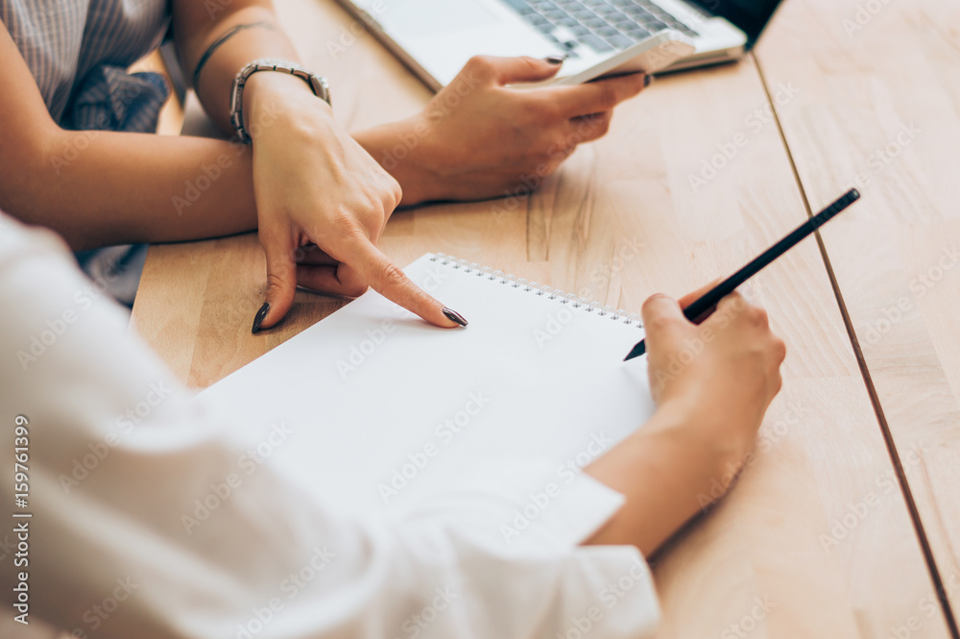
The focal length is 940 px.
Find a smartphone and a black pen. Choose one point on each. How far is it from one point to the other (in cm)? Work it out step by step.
Smartphone: at (631, 60), depth ≈ 59.9 cm
Black pen: at (756, 265), depth ≈ 48.2 cm
Difference across the image ≈ 14.5 cm
Depth difference = 59.9 - 48.2 = 11.7 cm
Straight-line distance = sqrt(difference across the image^2 + depth difference^2) = sqrt(14.5^2 + 11.7^2) = 18.6 cm
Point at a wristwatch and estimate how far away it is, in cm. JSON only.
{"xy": [271, 66], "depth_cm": 64.3}
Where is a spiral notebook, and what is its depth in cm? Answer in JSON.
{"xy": [440, 388], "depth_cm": 48.6}
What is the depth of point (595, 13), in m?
0.783
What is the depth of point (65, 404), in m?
0.326
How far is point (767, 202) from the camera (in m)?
0.611
